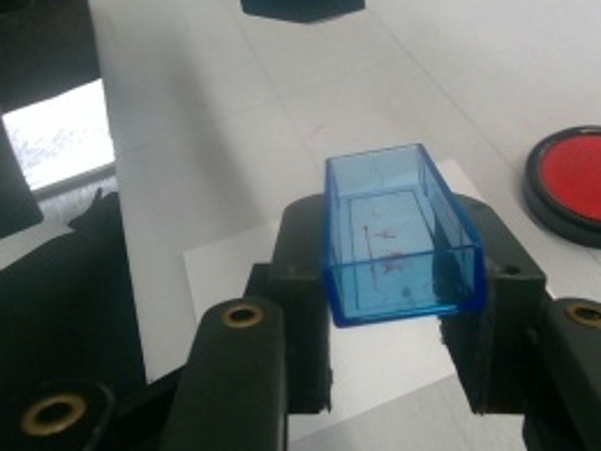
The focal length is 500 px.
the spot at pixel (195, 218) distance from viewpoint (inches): 10.6
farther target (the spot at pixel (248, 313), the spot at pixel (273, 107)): spot at pixel (273, 107)
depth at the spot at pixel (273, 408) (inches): 2.2
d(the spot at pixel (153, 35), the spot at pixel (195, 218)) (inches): 7.6
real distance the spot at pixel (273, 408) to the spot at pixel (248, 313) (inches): 0.8
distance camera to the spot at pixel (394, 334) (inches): 8.3
